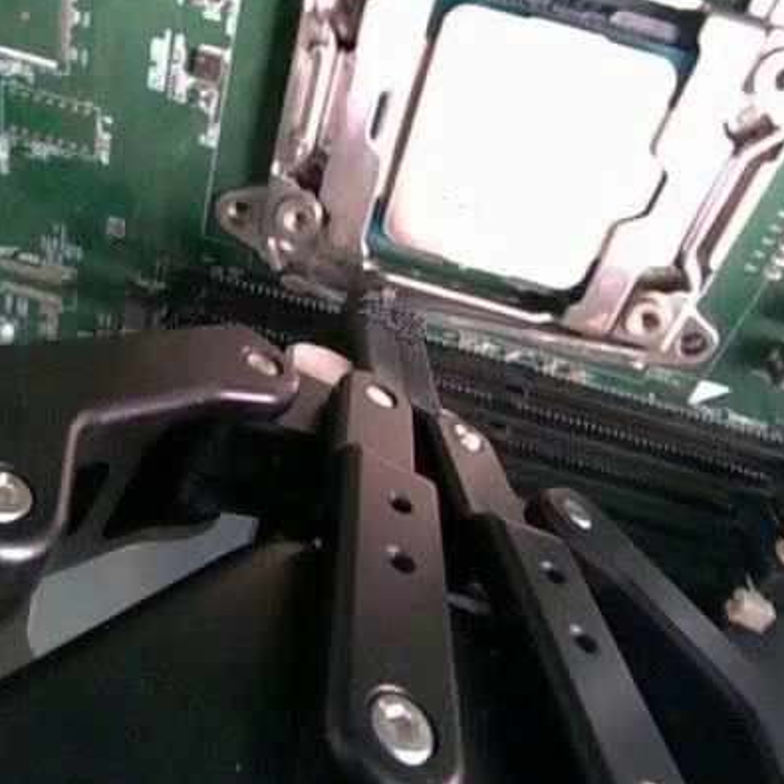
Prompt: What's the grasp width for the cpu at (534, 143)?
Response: 1.7 in.

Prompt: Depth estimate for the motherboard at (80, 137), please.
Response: 6.1 in.

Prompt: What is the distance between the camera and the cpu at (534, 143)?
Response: 5.2 in.

